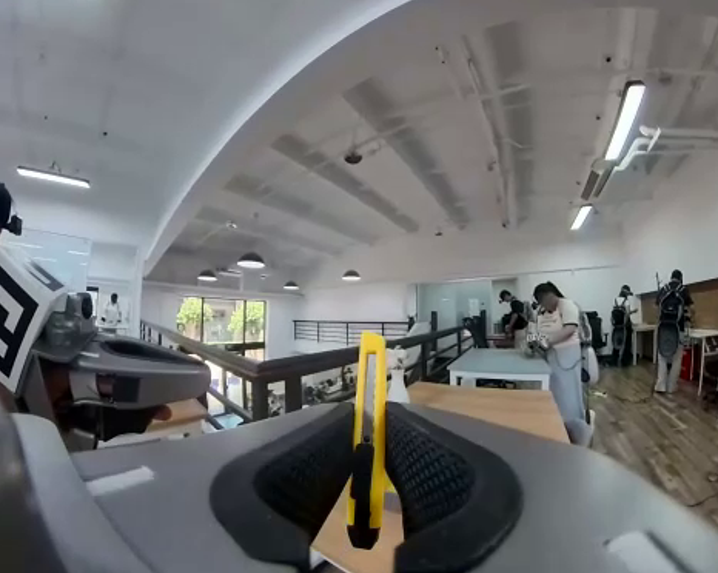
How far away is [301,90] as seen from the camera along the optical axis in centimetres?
85.1

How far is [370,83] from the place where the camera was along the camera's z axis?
2100 mm

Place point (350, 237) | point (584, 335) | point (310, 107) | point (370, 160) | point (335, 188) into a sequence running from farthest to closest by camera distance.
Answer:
point (350, 237) > point (335, 188) > point (370, 160) > point (584, 335) > point (310, 107)

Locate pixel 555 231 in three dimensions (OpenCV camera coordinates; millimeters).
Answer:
(4748, -1329, 4510)

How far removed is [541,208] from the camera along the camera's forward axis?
13.949 feet

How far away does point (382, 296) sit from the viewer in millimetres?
7202

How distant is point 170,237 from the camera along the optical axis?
2600 mm

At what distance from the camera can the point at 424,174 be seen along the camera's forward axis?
3.766 m

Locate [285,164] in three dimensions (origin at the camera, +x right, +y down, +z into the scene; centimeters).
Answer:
(-126.7, -209.1, 363.7)

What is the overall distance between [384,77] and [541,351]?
10.677 feet

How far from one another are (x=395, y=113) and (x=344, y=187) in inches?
71.89

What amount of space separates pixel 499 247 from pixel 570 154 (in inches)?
125.84

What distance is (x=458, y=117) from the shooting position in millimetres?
2461

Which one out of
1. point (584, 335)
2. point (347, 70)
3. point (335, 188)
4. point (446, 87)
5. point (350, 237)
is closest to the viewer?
point (347, 70)

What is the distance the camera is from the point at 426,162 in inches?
140.43

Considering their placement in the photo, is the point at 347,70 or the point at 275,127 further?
the point at 275,127

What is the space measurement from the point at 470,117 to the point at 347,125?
1644 millimetres

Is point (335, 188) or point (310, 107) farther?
point (335, 188)

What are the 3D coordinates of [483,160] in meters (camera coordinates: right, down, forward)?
(2.021, -2.071, 3.251)

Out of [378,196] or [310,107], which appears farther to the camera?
[378,196]

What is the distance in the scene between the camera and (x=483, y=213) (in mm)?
5118

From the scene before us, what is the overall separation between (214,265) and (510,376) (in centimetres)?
791.5

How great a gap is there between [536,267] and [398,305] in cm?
400.4
